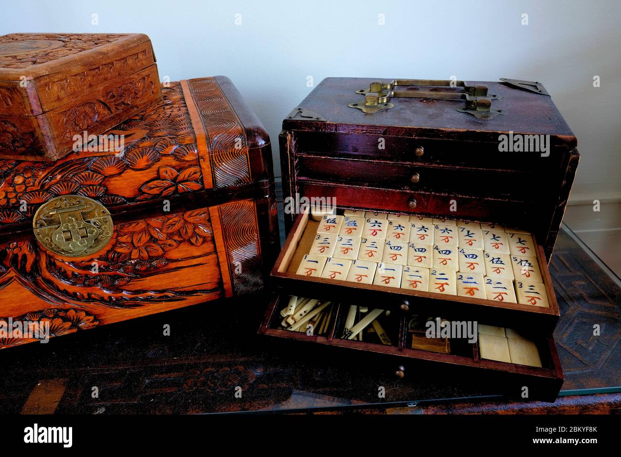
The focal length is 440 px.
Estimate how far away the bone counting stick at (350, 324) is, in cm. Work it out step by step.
Edge pixels: (354, 305), (349, 338)
True size ~ 3.1 cm
Size in the image = sqrt((354 - 349)**2 + (338 - 305)**2) = 33 px
Depth = focal length * true size / size in the image = 440 * 3.1 / 33 = 41.3 cm
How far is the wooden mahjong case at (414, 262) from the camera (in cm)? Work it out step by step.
Edge pixels: (418, 79), (420, 374)
True size ~ 26.8 cm
Size in the image = sqrt((420 - 418)**2 + (374 - 79)**2) = 295 px
Depth = focal length * true size / size in the image = 440 * 26.8 / 295 = 40.0 cm
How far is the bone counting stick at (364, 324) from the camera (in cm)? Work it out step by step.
Edge pixels: (346, 338), (380, 309)
True size ~ 4.1 cm
Size in the image = sqrt((380 - 346)**2 + (338 - 309)**2) = 45 px
Depth = focal length * true size / size in the image = 440 * 4.1 / 45 = 40.1 cm
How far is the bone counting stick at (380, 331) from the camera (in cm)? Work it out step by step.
Edge pixels: (373, 320), (389, 345)
True size ~ 2.7 cm
Size in the image = sqrt((389 - 373)**2 + (345 - 320)**2) = 30 px
Depth = focal length * true size / size in the image = 440 * 2.7 / 30 = 39.6 cm
